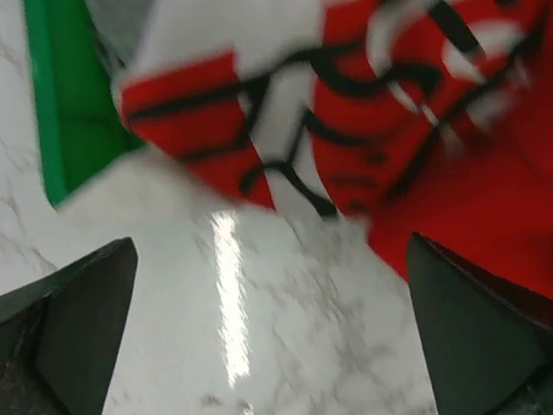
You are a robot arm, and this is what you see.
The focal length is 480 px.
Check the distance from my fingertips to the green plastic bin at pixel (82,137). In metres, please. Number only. 0.136
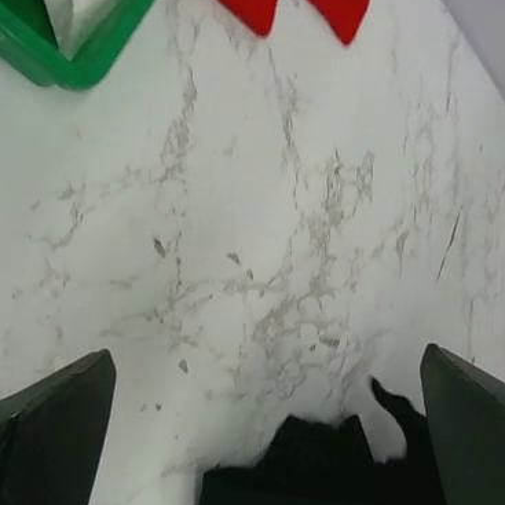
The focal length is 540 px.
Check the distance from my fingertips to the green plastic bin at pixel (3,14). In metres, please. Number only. 0.227
